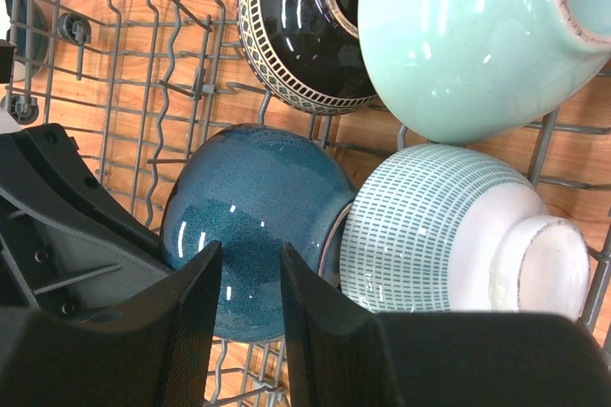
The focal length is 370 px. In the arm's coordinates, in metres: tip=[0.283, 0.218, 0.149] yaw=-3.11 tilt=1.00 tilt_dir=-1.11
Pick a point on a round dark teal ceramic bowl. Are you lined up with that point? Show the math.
Round dark teal ceramic bowl: at (261, 195)
Spot straight below the gripper: (250, 249)
Gap right in the picture ≈ 0.002 m
Gap up in the picture ≈ 0.023 m
Picture right, in the arm's axes = (cos(yaw), sin(yaw)) = (cos(-3.11), sin(-3.11)) = (-1.000, -0.032)
Picture up, in the arm's axes = (-sin(yaw), cos(yaw)) = (0.032, -1.000)
Move = gap right × picture right + gap up × picture up = 0.002 × (-1.000, -0.032) + 0.023 × (0.032, -1.000) = (-0.001, -0.023) m
Target = tip + move = (0.283, 0.218) + (-0.001, -0.023) = (0.282, 0.195) m
Distance to move = √((-0.001)² + (-0.023)²) = 0.023 m
Lined up (within 0.02 m)? 0.023 ≥ 0.02, so no
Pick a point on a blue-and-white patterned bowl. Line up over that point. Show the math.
Blue-and-white patterned bowl: at (456, 245)
Spot straight below the gripper: (250, 249)
Gap right in the picture ≈ 0.072 m
Gap up in the picture ≈ 0.004 m
Picture right, in the arm's axes = (cos(yaw), sin(yaw)) = (cos(-3.11), sin(-3.11)) = (-1.000, -0.032)
Picture up, in the arm's axes = (-sin(yaw), cos(yaw)) = (0.032, -1.000)
Move = gap right × picture right + gap up × picture up = 0.072 × (-1.000, -0.032) + 0.004 × (0.032, -1.000) = (-0.072, -0.006) m
Target = tip + move = (0.283, 0.218) + (-0.072, -0.006) = (0.211, 0.212) m
Distance to move = √((-0.072)² + (-0.006)²) = 0.072 m
Lined up before the move (within 0.02 m)? 0.072 ≥ 0.02, so no
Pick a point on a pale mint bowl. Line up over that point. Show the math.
Pale mint bowl: at (479, 63)
Spot straight below the gripper: (250, 249)
Gap right in the picture ≈ 0.079 m
Gap up in the picture ≈ 0.074 m
Picture right, in the arm's axes = (cos(yaw), sin(yaw)) = (cos(-3.11), sin(-3.11)) = (-1.000, -0.032)
Picture up, in the arm's axes = (-sin(yaw), cos(yaw)) = (0.032, -1.000)
Move = gap right × picture right + gap up × picture up = 0.079 × (-1.000, -0.032) + 0.074 × (0.032, -1.000) = (-0.077, -0.077) m
Target = tip + move = (0.283, 0.218) + (-0.077, -0.077) = (0.206, 0.141) m
Distance to move = √((-0.077)² + (-0.077)²) = 0.109 m
Lined up before the move (within 0.02 m)? 0.109 ≥ 0.02, so no
